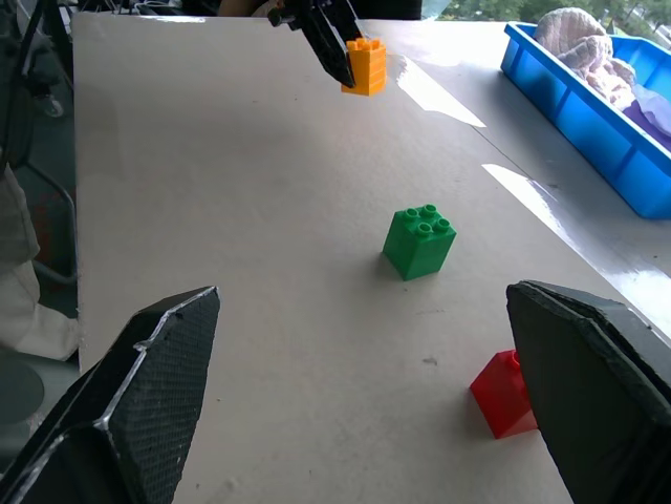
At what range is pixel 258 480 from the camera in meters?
0.179

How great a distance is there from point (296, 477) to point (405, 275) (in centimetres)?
13.9

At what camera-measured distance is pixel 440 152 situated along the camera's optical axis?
405mm

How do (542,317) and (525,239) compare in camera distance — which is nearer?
(542,317)

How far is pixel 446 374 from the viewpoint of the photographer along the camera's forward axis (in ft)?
0.749

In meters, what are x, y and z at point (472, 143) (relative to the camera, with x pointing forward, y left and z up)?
(0.426, -0.144, 0.111)

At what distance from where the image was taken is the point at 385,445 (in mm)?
196

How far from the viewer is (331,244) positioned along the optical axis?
29.1cm

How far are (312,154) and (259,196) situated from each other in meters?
0.076

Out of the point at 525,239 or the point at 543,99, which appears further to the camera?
the point at 543,99

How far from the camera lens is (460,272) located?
0.288 meters

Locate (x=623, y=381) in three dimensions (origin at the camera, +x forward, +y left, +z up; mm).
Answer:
(61, -43, -19)

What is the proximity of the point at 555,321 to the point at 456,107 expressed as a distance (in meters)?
0.453

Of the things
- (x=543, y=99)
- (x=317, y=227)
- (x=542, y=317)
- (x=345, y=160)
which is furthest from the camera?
(x=543, y=99)

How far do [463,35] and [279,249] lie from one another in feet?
1.916

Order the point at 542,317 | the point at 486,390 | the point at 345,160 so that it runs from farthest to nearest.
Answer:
the point at 345,160, the point at 486,390, the point at 542,317

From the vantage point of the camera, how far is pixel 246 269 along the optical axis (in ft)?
0.863

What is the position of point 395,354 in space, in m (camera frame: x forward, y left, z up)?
(0.234, -0.036, -0.058)

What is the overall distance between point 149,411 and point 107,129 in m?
0.356

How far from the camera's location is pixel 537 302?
0.085 meters

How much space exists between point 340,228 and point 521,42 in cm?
40.5

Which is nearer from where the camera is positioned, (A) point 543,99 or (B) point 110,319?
(B) point 110,319

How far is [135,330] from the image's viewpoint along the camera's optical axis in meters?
0.073
